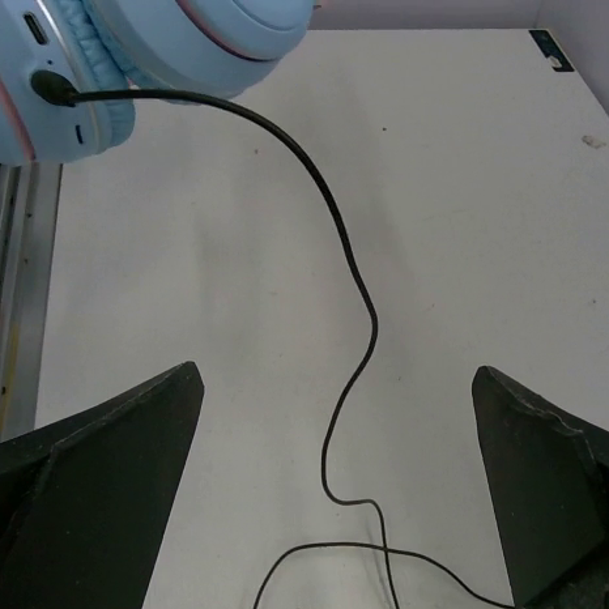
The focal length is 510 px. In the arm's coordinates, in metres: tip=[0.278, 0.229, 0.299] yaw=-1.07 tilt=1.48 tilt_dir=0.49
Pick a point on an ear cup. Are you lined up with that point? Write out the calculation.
Ear cup: at (106, 77)
Where the gripper would land, going straight down: (294, 550)
Gap right in the picture ≈ -0.084 m
Gap up in the picture ≈ 0.094 m
Picture right, in the arm's axes = (cos(yaw), sin(yaw)) = (cos(-1.07), sin(-1.07)) = (0.480, -0.877)
Picture up, in the arm's axes = (-sin(yaw), cos(yaw)) = (0.877, 0.480)
Move = gap right × picture right + gap up × picture up = -0.084 × (0.480, -0.877) + 0.094 × (0.877, 0.480) = (0.042, 0.119) m
Goal = tip + move = (0.278, 0.229) + (0.042, 0.119) = (0.320, 0.348) m
Distance to move = √(0.042² + 0.119²) = 0.126 m
Lined up (within 0.02 m)? 0.126 ≥ 0.02, so no
